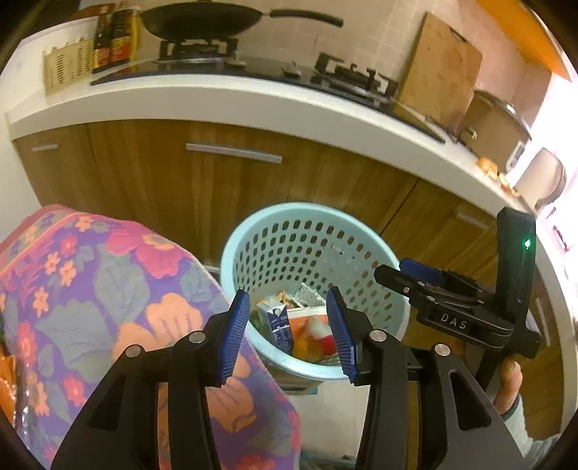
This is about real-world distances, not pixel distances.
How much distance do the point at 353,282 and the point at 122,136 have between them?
0.493 metres

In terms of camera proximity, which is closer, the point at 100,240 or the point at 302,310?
the point at 100,240

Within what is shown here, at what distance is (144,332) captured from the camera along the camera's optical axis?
0.437 ft

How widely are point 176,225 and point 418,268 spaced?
0.441 metres

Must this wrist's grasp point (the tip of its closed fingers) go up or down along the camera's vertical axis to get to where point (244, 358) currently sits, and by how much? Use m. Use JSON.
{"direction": "down", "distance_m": 0.062}

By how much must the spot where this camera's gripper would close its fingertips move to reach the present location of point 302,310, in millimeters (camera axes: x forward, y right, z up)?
(303, 29, -108)

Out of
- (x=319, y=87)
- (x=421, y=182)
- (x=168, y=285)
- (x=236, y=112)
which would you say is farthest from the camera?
(x=421, y=182)

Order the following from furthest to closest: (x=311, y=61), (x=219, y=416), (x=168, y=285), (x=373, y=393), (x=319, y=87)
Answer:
(x=311, y=61) → (x=319, y=87) → (x=168, y=285) → (x=219, y=416) → (x=373, y=393)

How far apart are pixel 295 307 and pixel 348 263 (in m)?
0.161

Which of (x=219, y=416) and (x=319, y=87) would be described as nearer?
(x=219, y=416)

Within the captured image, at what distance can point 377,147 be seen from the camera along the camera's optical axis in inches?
10.46

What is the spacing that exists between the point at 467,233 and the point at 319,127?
43.9cm

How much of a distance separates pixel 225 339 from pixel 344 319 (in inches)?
1.98

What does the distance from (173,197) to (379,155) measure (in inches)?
13.96

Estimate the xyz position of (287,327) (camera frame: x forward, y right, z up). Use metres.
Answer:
(0.381, -0.003, -0.159)

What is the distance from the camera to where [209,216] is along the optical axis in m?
0.403

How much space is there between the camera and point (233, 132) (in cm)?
27.4

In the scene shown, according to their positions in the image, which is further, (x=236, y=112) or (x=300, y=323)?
(x=300, y=323)

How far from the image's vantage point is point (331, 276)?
447 mm

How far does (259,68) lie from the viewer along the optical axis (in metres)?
0.315

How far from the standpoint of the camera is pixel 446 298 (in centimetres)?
13.3

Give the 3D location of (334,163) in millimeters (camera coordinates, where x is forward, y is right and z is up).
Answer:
(311, 67, 113)

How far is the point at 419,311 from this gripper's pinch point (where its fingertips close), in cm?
9.8

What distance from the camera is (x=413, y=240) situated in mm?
433

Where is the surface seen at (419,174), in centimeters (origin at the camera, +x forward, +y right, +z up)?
(28.9, 20.1, 10.1)

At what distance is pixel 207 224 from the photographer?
420 mm

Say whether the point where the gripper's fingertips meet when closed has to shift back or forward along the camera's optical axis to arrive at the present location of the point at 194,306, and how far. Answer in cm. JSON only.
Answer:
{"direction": "forward", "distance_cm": 3.0}
